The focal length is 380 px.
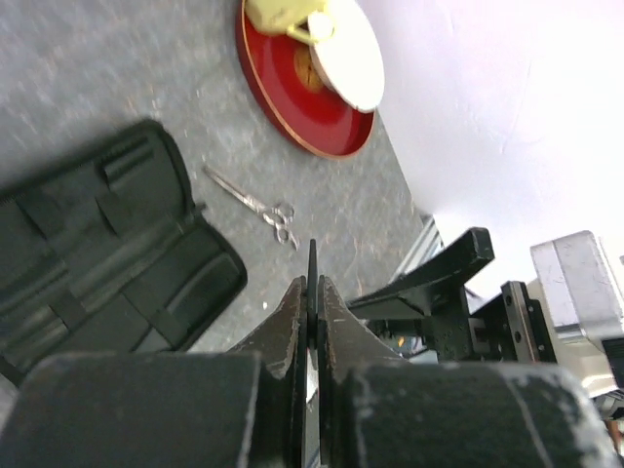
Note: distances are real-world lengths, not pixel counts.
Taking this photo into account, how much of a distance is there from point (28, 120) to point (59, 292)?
0.147 m

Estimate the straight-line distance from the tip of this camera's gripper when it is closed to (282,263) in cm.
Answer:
36.8

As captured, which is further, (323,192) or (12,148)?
(323,192)

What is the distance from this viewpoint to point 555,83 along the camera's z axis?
2.079 feet

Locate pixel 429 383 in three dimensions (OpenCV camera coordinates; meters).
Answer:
(0.010, 0.013, 0.032)

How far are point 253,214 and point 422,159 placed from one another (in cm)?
47.3

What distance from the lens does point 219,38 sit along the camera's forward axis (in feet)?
1.578

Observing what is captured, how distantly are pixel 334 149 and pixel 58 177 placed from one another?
41.5 centimetres

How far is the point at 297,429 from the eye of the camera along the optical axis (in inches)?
2.41

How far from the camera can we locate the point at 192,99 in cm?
44.0

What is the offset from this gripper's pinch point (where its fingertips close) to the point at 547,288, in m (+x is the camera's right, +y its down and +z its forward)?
(0.091, 0.002, -0.002)

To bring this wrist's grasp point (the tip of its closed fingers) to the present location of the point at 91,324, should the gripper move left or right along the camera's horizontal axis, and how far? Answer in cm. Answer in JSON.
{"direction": "left", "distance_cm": 19.2}

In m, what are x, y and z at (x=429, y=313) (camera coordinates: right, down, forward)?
(0.080, 0.056, 0.272)

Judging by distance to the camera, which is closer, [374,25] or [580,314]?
[580,314]

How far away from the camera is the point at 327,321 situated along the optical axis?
0.096 m

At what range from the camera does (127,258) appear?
1.151ft

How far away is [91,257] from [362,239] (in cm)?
43.5

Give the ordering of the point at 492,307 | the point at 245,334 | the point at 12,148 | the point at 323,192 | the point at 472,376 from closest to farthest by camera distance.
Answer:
the point at 472,376 < the point at 492,307 < the point at 12,148 < the point at 245,334 < the point at 323,192

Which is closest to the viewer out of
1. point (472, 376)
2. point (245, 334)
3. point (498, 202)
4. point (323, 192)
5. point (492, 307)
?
point (472, 376)

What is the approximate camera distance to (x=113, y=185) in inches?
12.96

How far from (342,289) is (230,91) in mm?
330

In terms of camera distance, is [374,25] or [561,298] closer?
[561,298]

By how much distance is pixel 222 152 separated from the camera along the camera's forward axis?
0.463m

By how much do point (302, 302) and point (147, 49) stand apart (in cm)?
40.8

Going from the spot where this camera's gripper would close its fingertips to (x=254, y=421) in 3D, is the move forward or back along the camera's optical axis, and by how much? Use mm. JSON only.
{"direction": "back", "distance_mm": 111}

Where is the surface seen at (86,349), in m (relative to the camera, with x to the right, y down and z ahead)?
(-0.195, 0.096, 0.318)

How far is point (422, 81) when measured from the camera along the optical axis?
73.5cm
